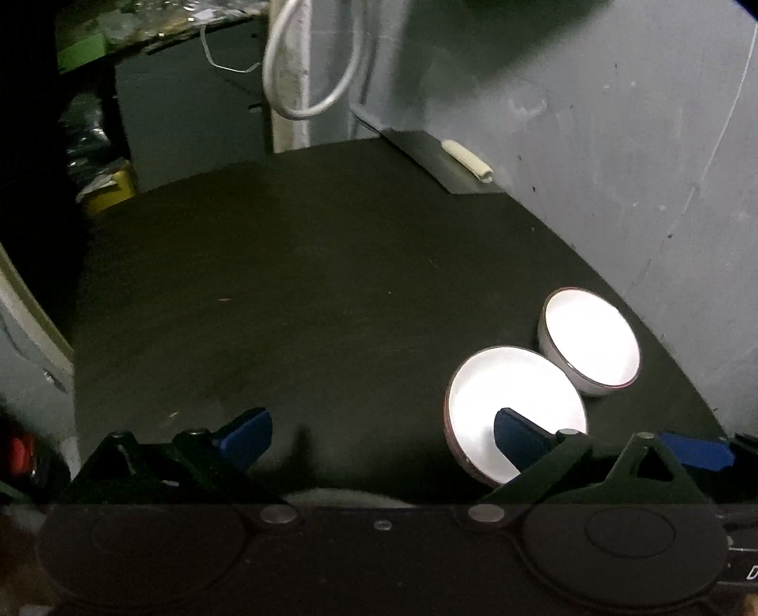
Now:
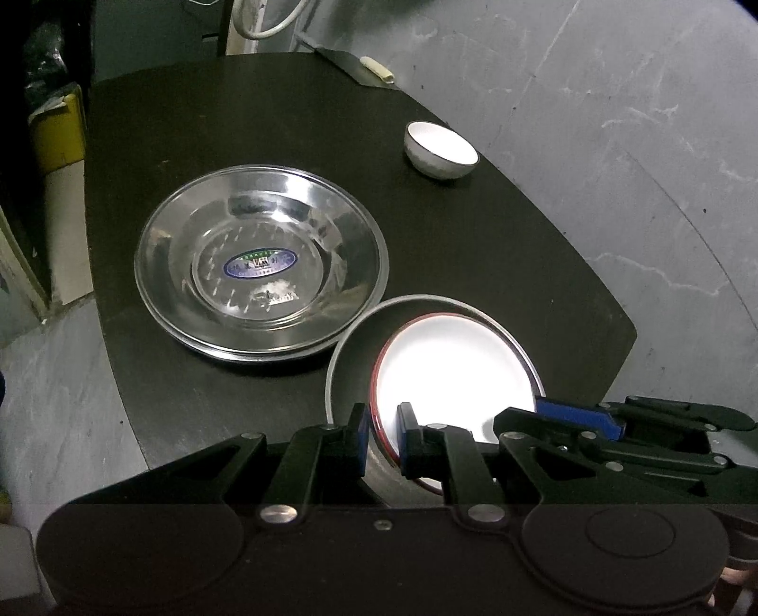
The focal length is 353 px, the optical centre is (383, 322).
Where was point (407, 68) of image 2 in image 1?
[509, 158]
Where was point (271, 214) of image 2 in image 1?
hidden
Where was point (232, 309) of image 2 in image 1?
out of view
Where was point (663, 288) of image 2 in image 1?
out of view
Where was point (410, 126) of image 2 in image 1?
[549, 309]
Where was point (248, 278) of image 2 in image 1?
out of view
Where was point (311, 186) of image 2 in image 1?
hidden
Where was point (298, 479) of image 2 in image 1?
on the gripper
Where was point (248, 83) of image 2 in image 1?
[292, 212]
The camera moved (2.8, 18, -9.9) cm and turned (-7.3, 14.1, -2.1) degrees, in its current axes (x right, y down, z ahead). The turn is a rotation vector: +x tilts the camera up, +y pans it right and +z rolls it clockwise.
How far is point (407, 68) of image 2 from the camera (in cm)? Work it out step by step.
In image 1: (509, 158)
Lens distortion: too large to triangulate
Depth ≈ 47.2 cm
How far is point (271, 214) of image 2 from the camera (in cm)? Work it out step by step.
In image 1: hidden, so can't triangulate
Depth ≈ 24.3 cm
